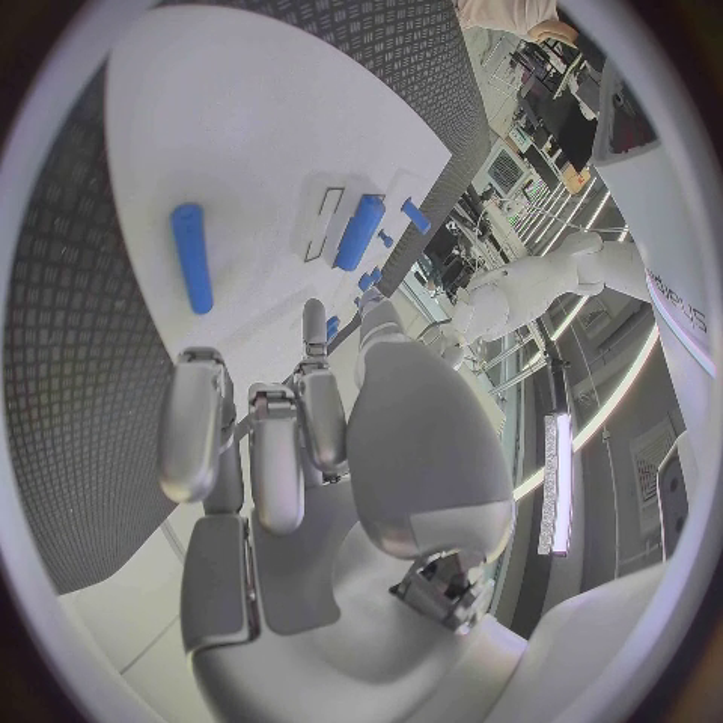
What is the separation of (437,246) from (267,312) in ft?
5.82

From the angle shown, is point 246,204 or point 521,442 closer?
point 246,204

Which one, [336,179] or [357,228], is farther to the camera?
[357,228]

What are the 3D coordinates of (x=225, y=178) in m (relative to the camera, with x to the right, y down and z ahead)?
(-0.063, -0.071, 0.071)

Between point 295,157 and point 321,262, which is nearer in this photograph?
point 295,157

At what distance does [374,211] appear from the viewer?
0.15m

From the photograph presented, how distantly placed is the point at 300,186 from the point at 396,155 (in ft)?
0.38

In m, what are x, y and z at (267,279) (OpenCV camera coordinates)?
(-0.073, -0.055, 0.155)

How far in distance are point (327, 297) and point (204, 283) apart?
0.21 m

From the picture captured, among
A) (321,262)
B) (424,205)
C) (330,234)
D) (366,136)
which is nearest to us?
(366,136)

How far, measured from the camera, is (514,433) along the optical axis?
73.78 inches

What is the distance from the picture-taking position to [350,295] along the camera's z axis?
37.2 cm

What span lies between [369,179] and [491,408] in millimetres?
1433

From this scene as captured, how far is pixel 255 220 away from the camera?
0.344 ft

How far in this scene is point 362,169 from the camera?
0.14 m

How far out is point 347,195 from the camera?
0.13 metres

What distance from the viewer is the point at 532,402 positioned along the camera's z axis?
1.90 metres

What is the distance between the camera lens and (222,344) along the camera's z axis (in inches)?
6.21

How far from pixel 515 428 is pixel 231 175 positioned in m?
2.75

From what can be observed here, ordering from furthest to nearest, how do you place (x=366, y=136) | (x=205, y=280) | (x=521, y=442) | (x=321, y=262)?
1. (x=521, y=442)
2. (x=321, y=262)
3. (x=366, y=136)
4. (x=205, y=280)

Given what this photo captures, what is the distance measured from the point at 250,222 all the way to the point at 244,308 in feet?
0.22

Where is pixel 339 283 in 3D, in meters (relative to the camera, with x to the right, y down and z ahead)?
(-0.022, -0.091, 0.289)

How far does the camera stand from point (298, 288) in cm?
20.8
